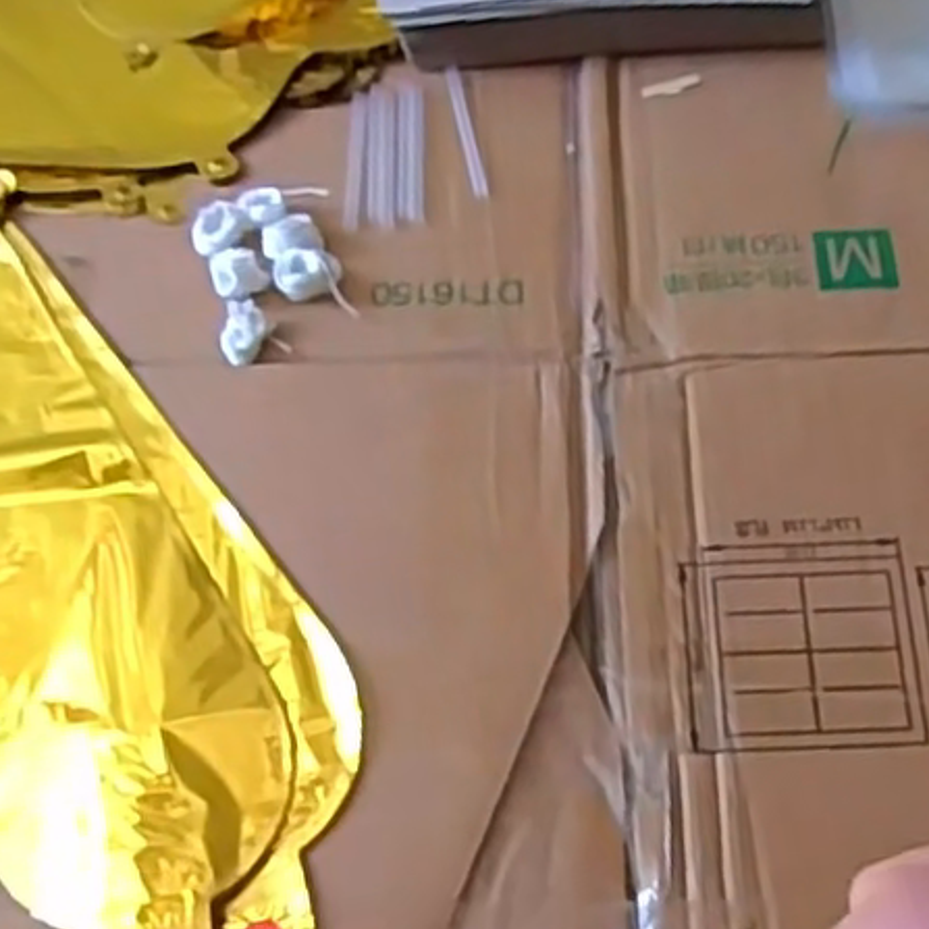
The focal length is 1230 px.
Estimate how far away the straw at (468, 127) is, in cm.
54.8
